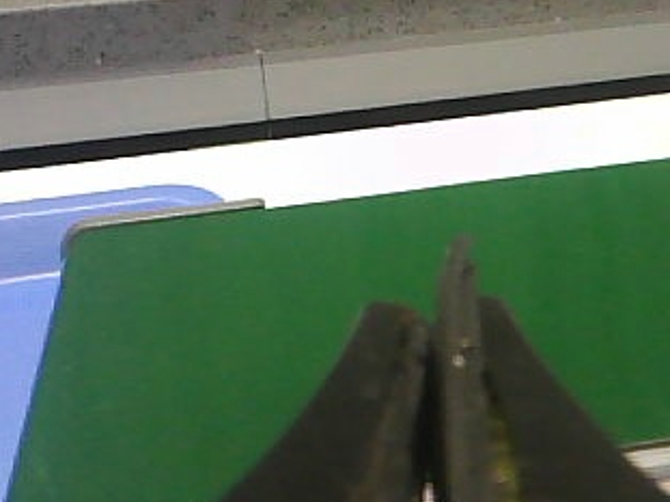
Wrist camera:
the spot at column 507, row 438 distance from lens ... 3.3 in.
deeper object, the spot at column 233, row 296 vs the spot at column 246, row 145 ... The spot at column 246, row 145.
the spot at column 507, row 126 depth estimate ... 23.4 in.
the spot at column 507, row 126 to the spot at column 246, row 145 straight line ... 5.8 in.
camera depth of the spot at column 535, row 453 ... 3.2 in.
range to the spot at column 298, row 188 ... 22.0 in.
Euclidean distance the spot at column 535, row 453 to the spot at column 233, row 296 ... 12.2 in.
